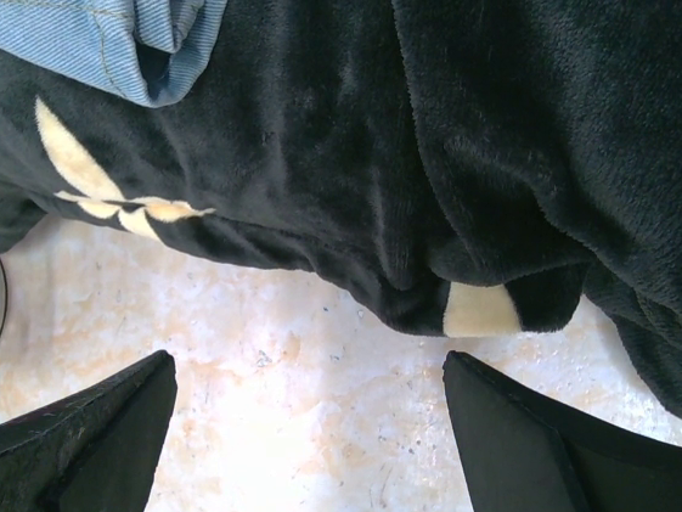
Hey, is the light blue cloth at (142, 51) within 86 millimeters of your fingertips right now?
no
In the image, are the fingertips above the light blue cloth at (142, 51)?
no
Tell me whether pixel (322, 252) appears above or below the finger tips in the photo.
above
